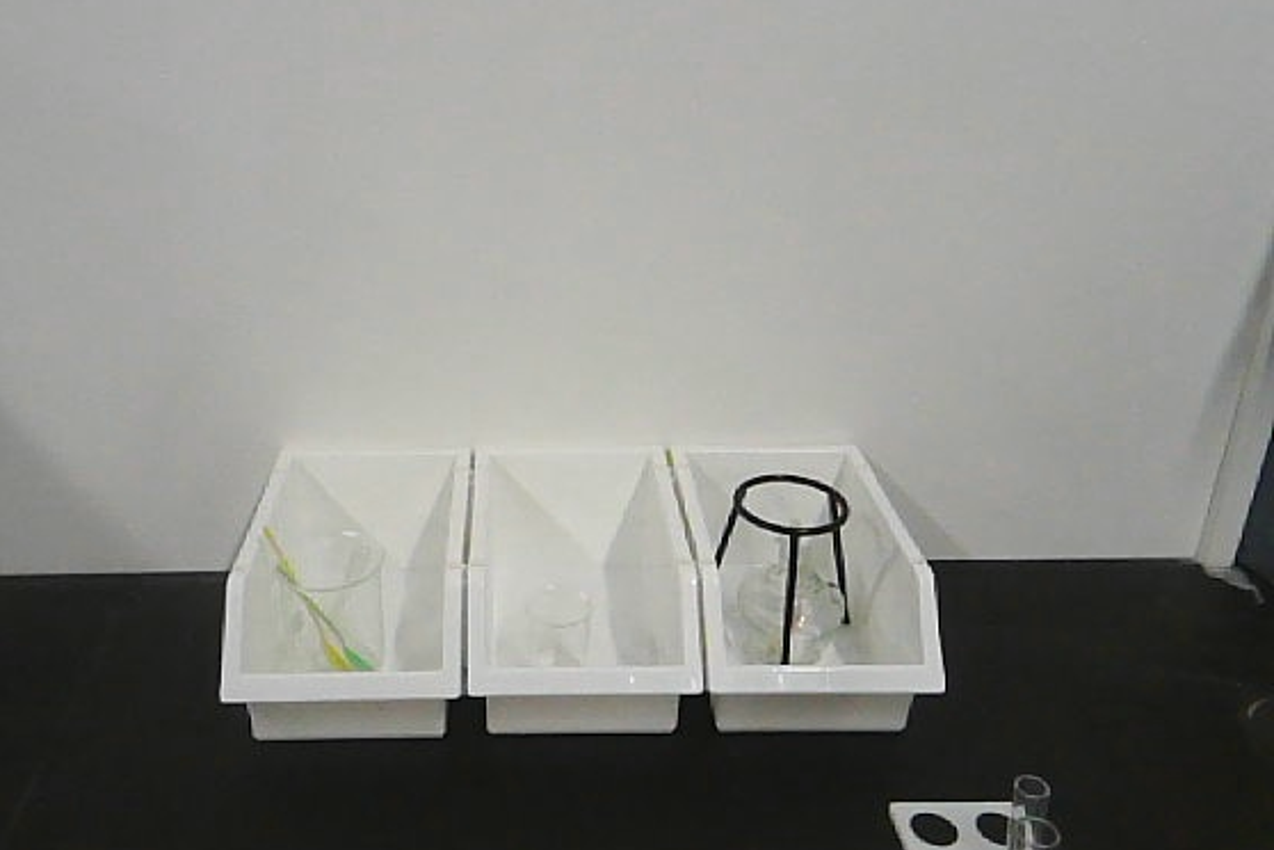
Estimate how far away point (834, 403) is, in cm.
90.1
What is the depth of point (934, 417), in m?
0.917
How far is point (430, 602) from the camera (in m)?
0.906
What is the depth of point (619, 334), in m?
0.876
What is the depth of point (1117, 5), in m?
0.789
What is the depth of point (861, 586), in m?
0.864
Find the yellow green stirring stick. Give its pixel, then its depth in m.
(341, 656), 0.830 m
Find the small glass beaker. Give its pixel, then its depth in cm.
(558, 618), 88.0 cm
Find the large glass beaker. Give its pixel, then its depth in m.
(323, 583), 0.927 m
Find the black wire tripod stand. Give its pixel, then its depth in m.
(738, 510), 0.920 m
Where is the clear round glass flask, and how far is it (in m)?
(816, 604), 0.852 m
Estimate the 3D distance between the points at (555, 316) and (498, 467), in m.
0.132
